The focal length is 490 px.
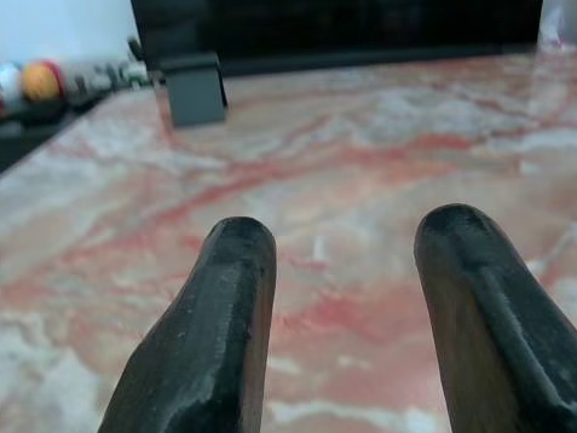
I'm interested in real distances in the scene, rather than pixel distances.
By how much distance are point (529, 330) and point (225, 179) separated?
40.7 cm

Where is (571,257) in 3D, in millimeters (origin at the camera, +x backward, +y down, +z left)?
(-294, 25, -176)

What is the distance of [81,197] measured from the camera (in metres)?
0.460

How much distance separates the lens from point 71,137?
2.095ft

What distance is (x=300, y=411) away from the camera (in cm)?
22.2

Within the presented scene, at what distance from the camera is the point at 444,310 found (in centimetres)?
8.7

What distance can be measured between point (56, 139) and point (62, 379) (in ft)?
1.494

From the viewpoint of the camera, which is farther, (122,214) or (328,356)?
(122,214)

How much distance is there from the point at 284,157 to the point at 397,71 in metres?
0.357

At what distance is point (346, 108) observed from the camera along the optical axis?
24.03 inches

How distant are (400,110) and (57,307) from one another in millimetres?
425

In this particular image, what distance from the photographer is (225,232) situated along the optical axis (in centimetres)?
10.0

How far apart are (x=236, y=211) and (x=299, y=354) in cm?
17.1

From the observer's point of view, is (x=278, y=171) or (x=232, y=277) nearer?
(x=232, y=277)

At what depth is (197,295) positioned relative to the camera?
0.074 m

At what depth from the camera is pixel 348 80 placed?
73.7cm

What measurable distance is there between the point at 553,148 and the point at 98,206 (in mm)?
414

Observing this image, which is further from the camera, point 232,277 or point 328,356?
point 328,356

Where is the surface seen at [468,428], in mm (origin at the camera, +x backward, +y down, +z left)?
(-75, 33, -28)

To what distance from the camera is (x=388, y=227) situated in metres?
0.347

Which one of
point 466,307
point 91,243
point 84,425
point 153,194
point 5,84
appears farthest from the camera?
point 5,84

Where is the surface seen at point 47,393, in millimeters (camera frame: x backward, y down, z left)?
(-251, 88, 120)

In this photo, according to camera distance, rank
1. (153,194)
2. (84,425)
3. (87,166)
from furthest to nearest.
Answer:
1. (87,166)
2. (153,194)
3. (84,425)
